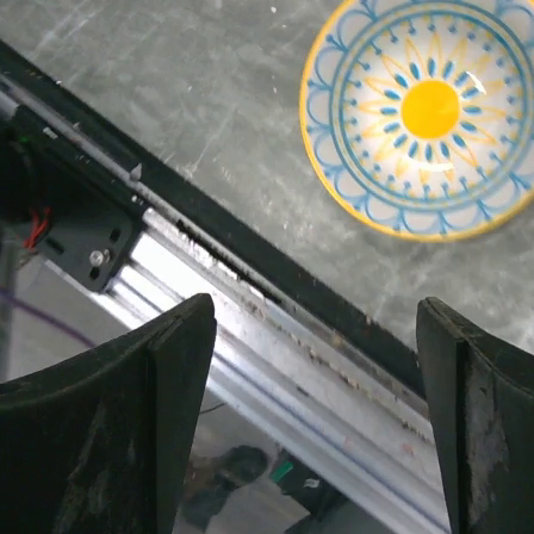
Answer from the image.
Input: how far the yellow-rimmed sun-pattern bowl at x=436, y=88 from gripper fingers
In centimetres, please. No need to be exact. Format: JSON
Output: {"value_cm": 16}
